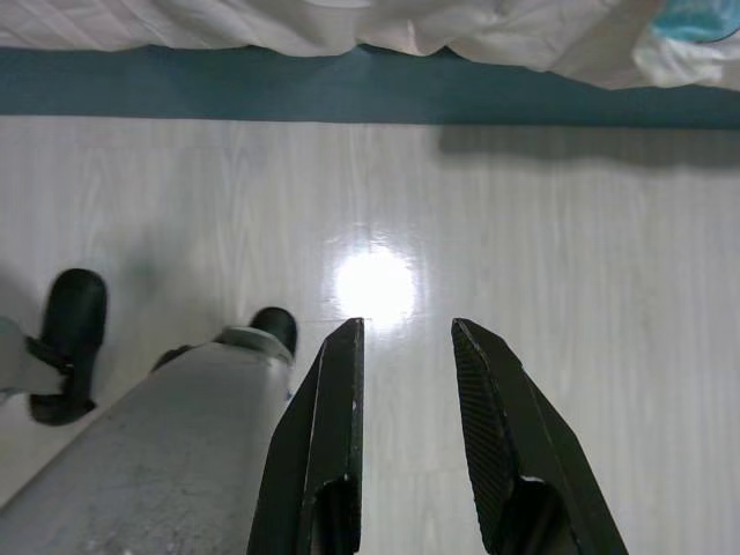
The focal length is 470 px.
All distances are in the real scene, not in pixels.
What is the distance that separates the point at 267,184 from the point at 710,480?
812mm

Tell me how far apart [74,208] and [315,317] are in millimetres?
335

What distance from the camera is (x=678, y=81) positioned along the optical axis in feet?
1.070

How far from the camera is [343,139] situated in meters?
0.630

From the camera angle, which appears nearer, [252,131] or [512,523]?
[512,523]

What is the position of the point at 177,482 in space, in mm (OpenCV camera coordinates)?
(-50, 55, 118)

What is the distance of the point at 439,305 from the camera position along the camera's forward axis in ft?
2.138

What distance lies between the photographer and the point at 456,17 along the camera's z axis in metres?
0.375

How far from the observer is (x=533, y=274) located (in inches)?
26.55

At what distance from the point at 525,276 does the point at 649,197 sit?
0.247 meters

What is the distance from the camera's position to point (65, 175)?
1.902ft

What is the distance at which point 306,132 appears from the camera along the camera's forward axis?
2.043 feet

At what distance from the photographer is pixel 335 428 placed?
0.073 meters

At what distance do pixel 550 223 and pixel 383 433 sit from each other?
0.389m

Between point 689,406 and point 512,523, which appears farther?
point 689,406

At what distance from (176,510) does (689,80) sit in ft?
1.299

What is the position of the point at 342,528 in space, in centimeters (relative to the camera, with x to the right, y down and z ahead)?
(-0.4, 4.0, 7.1)

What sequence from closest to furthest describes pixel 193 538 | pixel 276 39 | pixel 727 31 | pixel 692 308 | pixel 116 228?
pixel 193 538 < pixel 727 31 < pixel 276 39 < pixel 116 228 < pixel 692 308

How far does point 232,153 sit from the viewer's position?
61.0 cm

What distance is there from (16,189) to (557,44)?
24.93 inches

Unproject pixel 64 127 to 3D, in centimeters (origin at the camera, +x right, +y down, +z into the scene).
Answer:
(-38.7, -18.1, 58.0)

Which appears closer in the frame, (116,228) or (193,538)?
(193,538)

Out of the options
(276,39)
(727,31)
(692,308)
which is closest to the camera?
(727,31)
